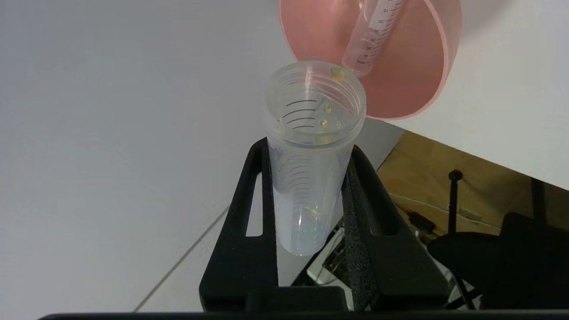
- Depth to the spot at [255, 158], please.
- Approximately 4.5 in.
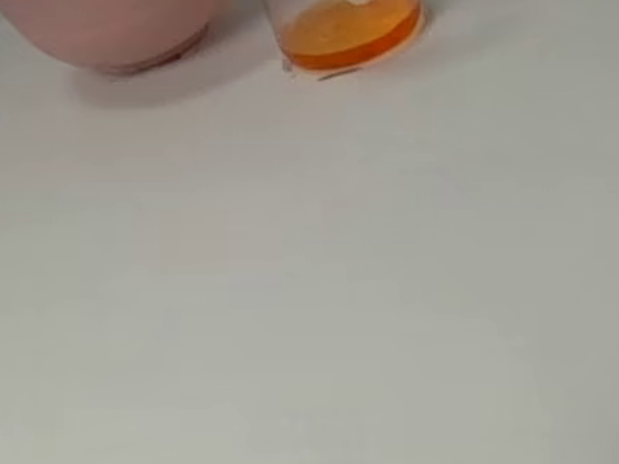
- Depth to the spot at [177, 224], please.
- Approximately 16.8 in.
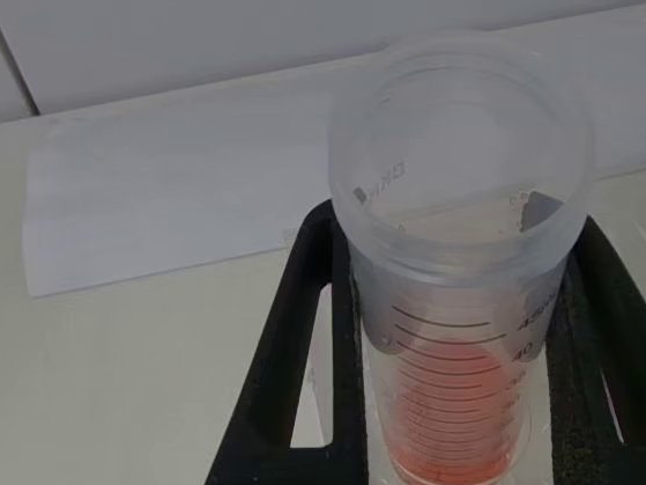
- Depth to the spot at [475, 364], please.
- Approximately 4.4 in.
